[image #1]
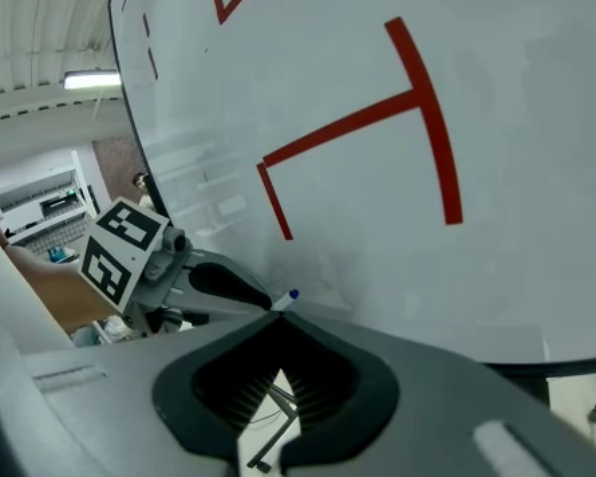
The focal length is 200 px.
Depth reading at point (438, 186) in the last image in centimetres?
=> roughly 10.4 centimetres
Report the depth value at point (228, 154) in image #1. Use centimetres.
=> roughly 19.6 centimetres
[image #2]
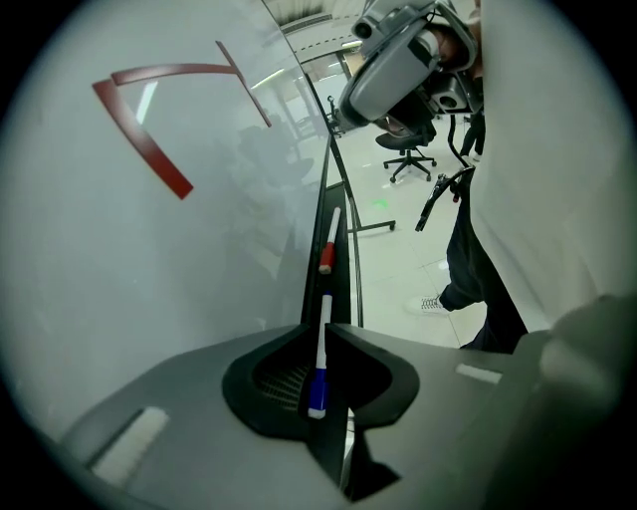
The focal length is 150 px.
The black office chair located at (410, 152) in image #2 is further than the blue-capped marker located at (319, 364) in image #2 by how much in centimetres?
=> roughly 130.7 centimetres
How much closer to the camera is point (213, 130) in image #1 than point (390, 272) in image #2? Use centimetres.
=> 81.3 centimetres
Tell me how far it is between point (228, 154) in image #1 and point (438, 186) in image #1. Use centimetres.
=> roughly 19.2 centimetres
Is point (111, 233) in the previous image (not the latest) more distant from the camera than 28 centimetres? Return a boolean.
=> false
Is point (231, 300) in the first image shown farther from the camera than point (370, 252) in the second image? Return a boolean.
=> false
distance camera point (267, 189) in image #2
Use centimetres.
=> roughly 12.4 centimetres
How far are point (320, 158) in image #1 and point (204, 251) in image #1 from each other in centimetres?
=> roughly 18.2 centimetres
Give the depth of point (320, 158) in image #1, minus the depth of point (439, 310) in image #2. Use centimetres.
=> -52.0 centimetres
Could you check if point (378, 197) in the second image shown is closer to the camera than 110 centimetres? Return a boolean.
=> false
